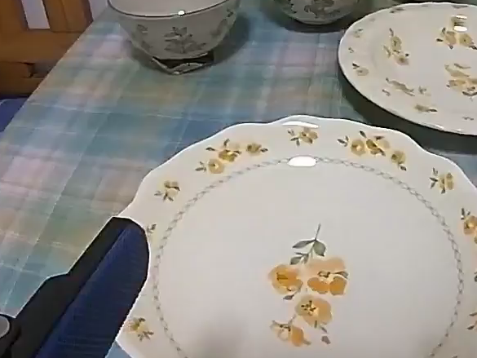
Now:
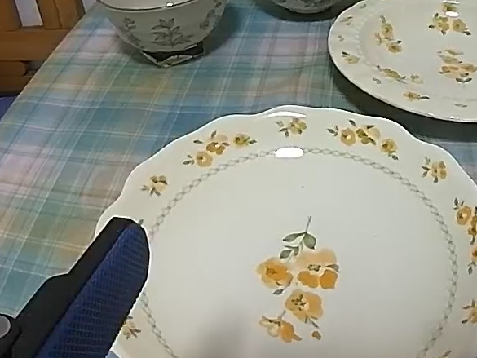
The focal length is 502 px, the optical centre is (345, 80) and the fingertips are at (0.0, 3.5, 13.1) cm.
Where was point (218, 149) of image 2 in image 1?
[230, 157]
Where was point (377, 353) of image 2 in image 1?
out of view
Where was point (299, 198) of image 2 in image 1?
[310, 206]
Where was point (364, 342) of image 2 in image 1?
[372, 347]
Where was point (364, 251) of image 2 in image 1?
[372, 259]
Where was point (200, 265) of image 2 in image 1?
[211, 270]
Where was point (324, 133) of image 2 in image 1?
[335, 143]
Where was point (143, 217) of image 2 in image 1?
[153, 221]
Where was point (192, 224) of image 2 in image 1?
[204, 229]
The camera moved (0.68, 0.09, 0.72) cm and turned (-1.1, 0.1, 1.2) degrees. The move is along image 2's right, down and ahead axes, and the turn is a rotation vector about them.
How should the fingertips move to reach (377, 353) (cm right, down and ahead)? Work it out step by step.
Match in image 1: out of view, so can't triangulate
Estimated depth ≈ 21.6 cm
Right of the camera ≈ 1.6 cm
Down from the camera ≈ 13.1 cm
Offset = (right, down, depth) - fingertips = (1.6, 13.1, 21.6) - (0.0, 3.5, 13.1) = (1.6, 9.6, 8.5) cm
If I closed now, would that point be between the fingertips? no
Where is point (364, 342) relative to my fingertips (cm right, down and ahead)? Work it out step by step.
Match in image 1: (372, 347)
Lens distortion: too large to triangulate
Estimated depth ≈ 22.3 cm
Right of the camera ≈ 1.0 cm
Down from the camera ≈ 12.9 cm
Offset = (right, down, depth) - fingertips = (1.0, 12.9, 22.3) - (0.0, 3.5, 13.1) = (1.0, 9.4, 9.2) cm
If I closed now, would that point be between the fingertips? no
